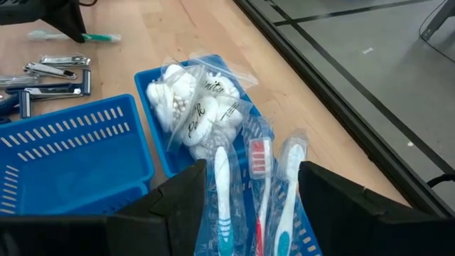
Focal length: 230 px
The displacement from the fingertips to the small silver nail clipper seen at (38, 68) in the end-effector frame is 29.7cm left, 2.1cm up and 25.5cm forward.
